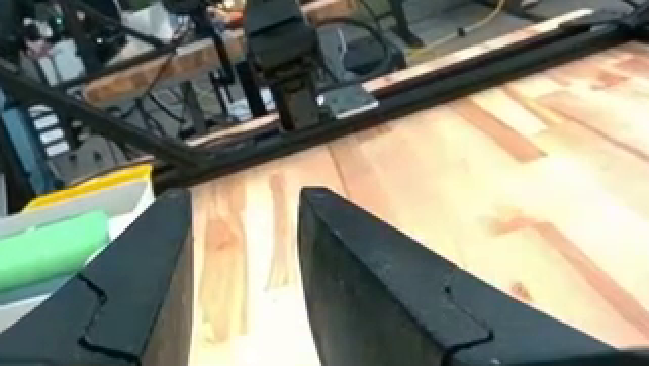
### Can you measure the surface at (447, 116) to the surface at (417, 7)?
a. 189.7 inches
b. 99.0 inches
a. 189.7 inches

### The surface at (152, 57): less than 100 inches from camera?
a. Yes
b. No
a. Yes

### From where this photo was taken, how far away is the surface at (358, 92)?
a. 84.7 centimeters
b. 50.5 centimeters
a. 84.7 centimeters

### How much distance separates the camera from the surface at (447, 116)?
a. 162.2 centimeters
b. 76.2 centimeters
b. 76.2 centimeters

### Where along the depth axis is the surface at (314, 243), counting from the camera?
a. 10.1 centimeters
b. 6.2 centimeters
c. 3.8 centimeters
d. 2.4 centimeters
a. 10.1 centimeters

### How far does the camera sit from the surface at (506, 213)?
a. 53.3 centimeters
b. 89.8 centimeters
a. 53.3 centimeters

